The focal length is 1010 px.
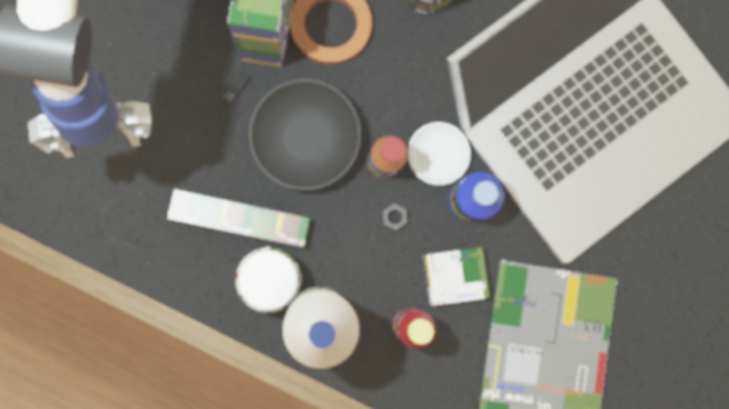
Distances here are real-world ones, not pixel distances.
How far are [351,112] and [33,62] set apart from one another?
1.930ft

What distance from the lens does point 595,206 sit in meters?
1.43

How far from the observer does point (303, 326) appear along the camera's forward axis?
1.14m

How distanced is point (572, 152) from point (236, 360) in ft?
3.76

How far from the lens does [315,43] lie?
1.41m

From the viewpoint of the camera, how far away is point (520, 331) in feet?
4.65

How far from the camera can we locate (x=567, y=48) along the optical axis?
1414 mm

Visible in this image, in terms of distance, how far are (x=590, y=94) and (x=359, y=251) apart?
40.0cm

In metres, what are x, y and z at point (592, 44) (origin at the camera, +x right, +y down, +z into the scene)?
(0.328, -0.230, 1.447)

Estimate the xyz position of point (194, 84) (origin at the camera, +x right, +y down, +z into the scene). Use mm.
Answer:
(-241, -170, 1424)

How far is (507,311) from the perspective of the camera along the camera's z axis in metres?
1.42

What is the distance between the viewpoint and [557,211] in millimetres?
1430

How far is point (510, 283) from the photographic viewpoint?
142.2cm

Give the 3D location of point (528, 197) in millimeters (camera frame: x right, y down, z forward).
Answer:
(232, -11, 1429)

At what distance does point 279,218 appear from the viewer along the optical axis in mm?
1382
